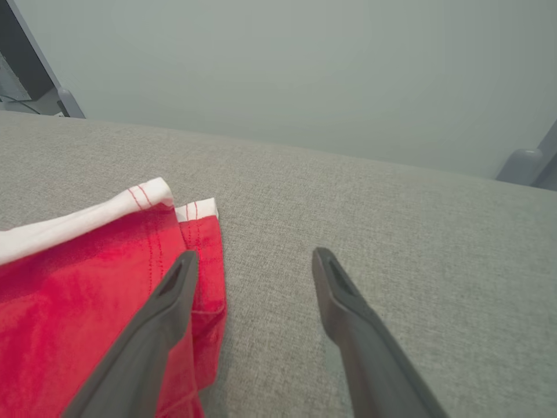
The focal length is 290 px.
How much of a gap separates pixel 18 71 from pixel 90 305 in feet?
4.963

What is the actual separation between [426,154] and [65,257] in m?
0.484

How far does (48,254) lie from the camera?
0.152 m

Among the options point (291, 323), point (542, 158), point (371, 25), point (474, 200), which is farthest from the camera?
point (542, 158)

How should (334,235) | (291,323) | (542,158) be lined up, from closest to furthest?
(291,323)
(334,235)
(542,158)

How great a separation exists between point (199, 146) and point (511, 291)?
0.746 ft

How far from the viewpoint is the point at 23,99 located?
3.910 ft

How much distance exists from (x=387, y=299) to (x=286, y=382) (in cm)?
6.2

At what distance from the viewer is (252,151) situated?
0.786 feet

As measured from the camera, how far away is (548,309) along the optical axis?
137 mm

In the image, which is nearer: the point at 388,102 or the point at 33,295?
the point at 33,295

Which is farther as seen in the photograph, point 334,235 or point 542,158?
point 542,158

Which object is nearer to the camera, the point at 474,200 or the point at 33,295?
the point at 33,295

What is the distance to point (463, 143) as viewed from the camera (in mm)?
443

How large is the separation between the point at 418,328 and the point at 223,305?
0.290 feet

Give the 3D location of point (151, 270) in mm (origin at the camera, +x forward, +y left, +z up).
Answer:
(146, 69, -33)

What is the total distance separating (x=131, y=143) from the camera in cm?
24.9

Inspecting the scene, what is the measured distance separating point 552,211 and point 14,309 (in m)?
0.319

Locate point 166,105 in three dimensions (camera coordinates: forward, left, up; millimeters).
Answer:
(522, 206, 189)

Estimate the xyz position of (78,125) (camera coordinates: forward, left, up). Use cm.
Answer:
(28.3, 20.8, 8.8)

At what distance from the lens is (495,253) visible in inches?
6.37

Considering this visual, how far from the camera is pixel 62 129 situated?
0.277m

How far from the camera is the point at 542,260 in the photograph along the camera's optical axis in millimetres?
159
